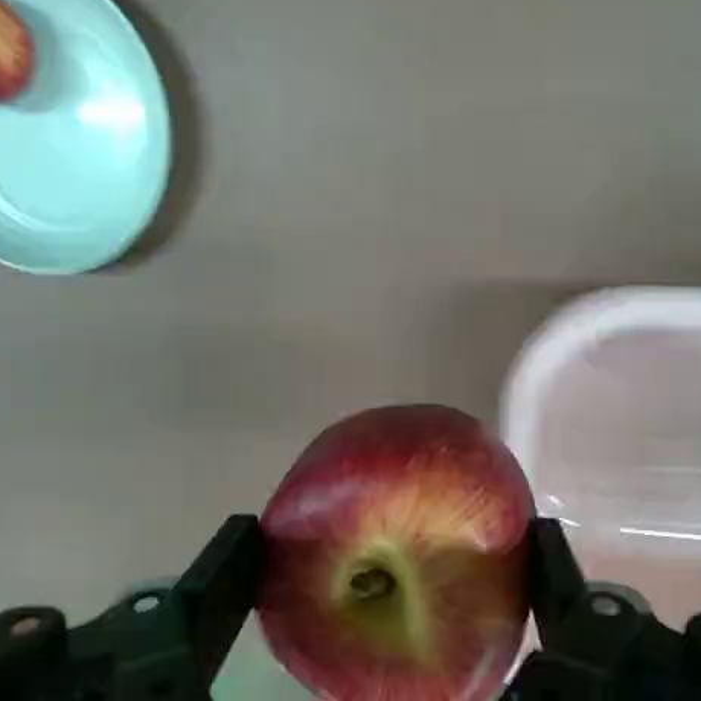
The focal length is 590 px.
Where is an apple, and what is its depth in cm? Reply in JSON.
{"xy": [392, 601], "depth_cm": 13.4}
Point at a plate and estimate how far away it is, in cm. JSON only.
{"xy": [51, 176], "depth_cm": 40.8}
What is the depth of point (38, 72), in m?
0.390
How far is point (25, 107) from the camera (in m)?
0.397
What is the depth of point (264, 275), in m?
0.417
